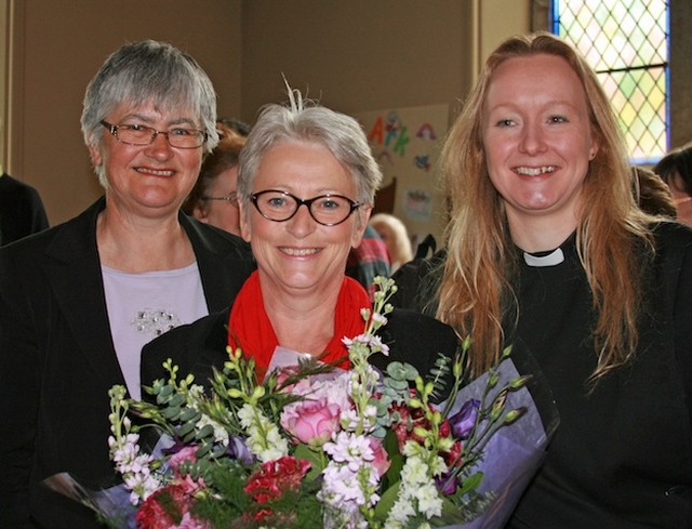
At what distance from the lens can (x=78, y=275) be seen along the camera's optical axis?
247 centimetres

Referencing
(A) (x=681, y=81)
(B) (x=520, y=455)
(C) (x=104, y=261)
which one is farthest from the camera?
(A) (x=681, y=81)

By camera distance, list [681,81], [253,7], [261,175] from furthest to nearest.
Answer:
[253,7], [681,81], [261,175]

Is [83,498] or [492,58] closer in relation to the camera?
[83,498]

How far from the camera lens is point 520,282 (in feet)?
7.55

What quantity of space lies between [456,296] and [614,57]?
252 inches

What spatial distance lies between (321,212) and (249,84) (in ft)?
25.1

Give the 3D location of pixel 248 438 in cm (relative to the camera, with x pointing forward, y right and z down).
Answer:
(141, -14, 25)

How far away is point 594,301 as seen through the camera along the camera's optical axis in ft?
7.09

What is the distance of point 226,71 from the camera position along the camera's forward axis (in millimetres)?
9453

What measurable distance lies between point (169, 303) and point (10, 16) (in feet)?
17.9

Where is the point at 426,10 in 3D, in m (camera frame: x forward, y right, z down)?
(8.18, 0.67, -2.12)

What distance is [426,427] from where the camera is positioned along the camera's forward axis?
1.47 meters

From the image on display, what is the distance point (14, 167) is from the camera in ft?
24.0

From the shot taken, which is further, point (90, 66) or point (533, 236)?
point (90, 66)

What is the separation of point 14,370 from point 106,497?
0.94 meters

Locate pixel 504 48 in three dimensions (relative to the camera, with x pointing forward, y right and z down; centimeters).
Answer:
(239, 39, -53)

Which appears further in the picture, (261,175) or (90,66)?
(90,66)

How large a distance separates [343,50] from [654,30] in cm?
266

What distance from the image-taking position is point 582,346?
2137 millimetres

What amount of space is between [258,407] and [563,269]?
1.05m

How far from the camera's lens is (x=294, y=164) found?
7.09ft

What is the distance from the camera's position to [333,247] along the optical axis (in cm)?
217
